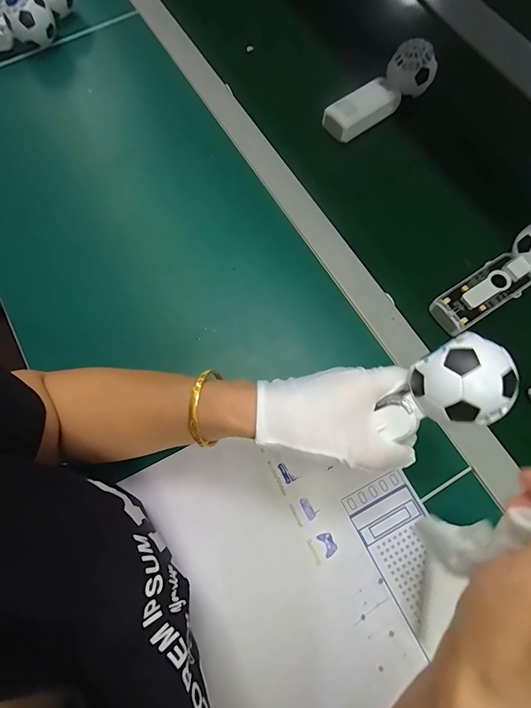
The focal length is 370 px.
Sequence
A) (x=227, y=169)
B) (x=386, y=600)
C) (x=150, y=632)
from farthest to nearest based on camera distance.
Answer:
(x=227, y=169)
(x=386, y=600)
(x=150, y=632)

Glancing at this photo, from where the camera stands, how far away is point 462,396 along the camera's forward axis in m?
0.224

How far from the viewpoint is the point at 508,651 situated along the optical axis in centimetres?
15.4

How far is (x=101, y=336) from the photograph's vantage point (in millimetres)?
590

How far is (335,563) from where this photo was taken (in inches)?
13.30

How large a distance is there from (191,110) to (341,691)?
0.798 m

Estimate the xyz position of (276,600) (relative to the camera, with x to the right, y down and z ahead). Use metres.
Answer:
(0.009, 0.223, 0.331)

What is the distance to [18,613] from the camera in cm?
15.6

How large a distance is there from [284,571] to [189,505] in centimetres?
10.8

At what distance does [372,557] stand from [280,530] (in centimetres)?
8.9

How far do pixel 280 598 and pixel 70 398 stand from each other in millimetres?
254

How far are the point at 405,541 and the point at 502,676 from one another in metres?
0.192

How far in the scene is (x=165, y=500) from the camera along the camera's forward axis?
0.356 metres

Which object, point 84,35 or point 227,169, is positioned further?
point 227,169

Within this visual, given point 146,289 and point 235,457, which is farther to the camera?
point 146,289

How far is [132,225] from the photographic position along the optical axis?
0.561 m

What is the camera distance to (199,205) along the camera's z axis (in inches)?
29.40

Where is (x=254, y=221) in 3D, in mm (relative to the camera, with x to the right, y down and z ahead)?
(-25, -288, 816)

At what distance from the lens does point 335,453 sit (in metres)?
0.242

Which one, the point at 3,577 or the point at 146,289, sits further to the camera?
the point at 146,289

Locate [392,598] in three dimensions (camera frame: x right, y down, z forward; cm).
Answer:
(11.4, 22.0, 32.7)

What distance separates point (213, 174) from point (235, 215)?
9.6 centimetres

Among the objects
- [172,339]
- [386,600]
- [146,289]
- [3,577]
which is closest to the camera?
[3,577]
